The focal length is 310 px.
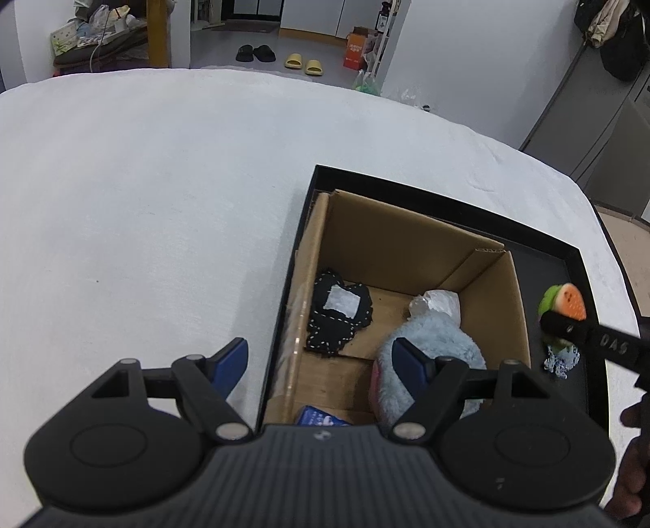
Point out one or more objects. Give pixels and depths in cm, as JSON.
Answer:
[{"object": "cardboard box", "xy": [410, 240], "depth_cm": 20.8}]

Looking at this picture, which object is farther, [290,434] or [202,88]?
[202,88]

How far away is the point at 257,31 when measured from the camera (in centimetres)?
194.8

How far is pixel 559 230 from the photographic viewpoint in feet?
1.34

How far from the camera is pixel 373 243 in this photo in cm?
21.6

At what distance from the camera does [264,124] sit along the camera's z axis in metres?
0.40

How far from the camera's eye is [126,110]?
38.0 centimetres

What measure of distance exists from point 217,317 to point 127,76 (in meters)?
0.61

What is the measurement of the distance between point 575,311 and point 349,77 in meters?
1.83

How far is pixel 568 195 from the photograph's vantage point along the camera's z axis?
19.56 inches

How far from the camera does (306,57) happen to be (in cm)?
165.8

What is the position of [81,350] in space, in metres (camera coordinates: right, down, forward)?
(-0.202, 0.069, 0.189)

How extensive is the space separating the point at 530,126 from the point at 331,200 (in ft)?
5.67

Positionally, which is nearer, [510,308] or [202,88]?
[510,308]

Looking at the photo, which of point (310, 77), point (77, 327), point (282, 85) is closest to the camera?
point (77, 327)

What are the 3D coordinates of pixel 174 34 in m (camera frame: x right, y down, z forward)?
(-0.751, -1.193, 1.057)

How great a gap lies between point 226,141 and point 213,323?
251 millimetres

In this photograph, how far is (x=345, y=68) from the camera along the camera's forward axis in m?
1.64
